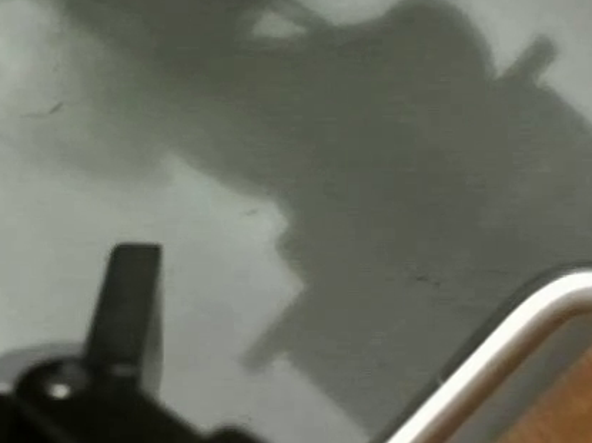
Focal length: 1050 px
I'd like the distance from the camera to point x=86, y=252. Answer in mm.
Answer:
That's 1045 millimeters.
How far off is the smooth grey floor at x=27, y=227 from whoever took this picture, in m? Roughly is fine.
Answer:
Somewhere near 1.05 meters.
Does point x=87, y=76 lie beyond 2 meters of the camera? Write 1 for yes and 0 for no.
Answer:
0
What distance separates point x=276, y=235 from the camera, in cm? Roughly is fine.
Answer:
It's 103 centimeters away.
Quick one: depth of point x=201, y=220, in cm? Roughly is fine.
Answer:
About 103 centimeters.
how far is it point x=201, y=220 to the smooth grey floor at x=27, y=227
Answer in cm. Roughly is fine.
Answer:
They're about 18 centimeters apart.
